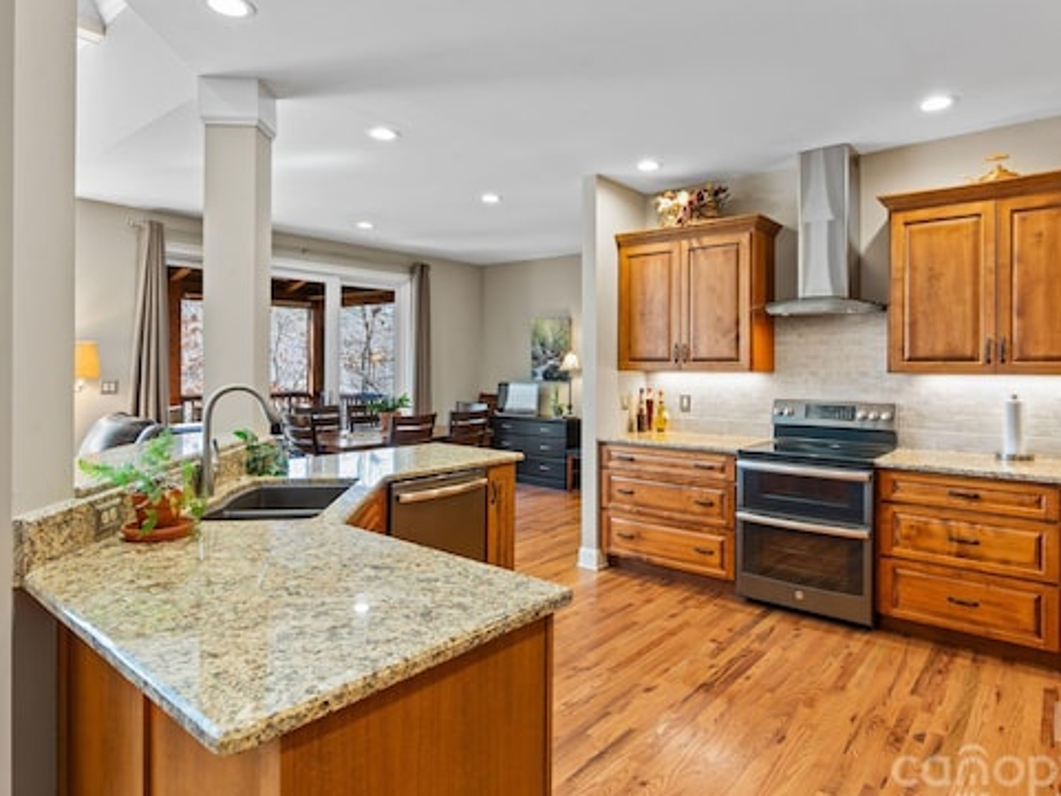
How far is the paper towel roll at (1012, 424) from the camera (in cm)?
317.8
